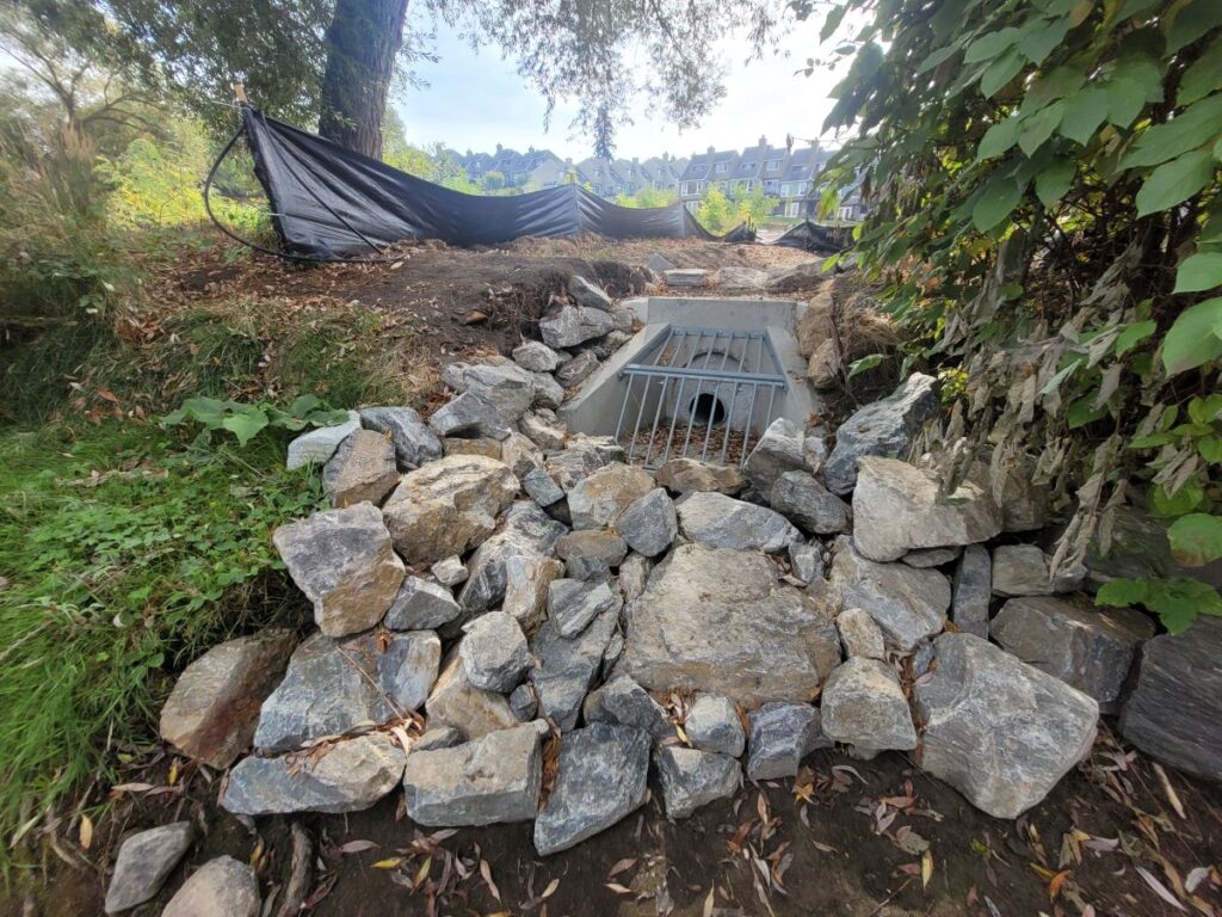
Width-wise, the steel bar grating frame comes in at 3.2 ft.
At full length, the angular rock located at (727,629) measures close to 2.3 ft.
